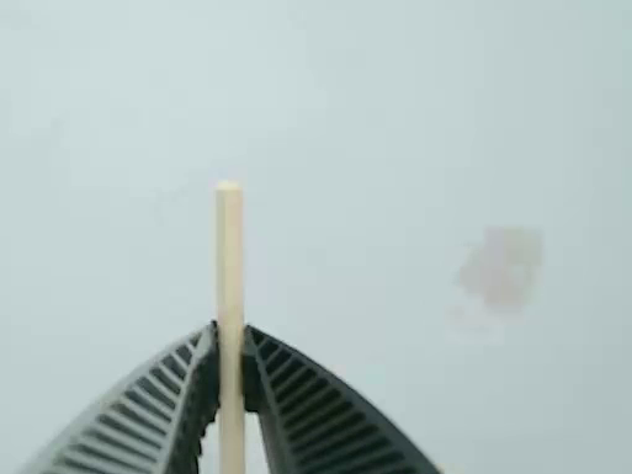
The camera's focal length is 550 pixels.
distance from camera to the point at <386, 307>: 18 inches
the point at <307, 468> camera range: 3 inches
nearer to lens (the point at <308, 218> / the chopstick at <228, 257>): the chopstick at <228, 257>
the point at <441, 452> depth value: 19 inches
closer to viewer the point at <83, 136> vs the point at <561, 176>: the point at <83, 136>
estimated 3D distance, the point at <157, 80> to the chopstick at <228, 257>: 12 inches
